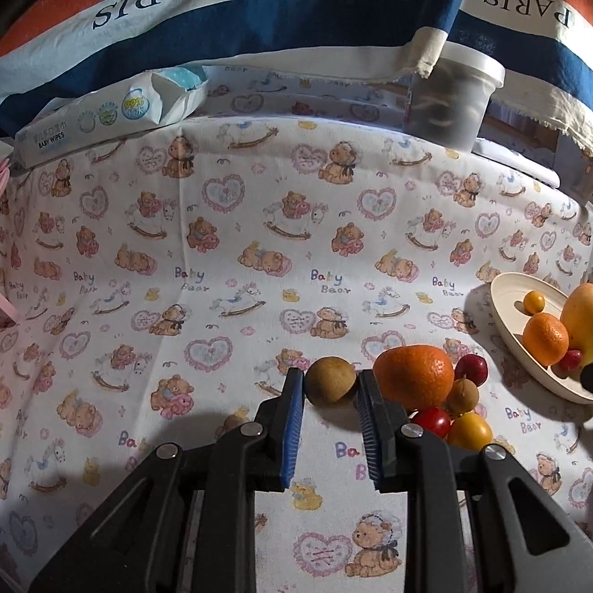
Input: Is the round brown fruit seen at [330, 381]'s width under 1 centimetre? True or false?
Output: False
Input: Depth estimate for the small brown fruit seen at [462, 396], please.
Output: It's about 16.4 centimetres away.
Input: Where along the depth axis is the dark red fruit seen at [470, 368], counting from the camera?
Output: The camera is 18.0 centimetres from the dark red fruit seen at [470, 368].
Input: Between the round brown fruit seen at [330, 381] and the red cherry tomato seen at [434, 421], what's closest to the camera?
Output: The round brown fruit.
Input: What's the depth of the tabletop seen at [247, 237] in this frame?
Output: Estimated at 23.5 centimetres.
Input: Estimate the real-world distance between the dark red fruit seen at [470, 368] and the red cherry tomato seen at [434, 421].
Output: Close to 5.9 centimetres.
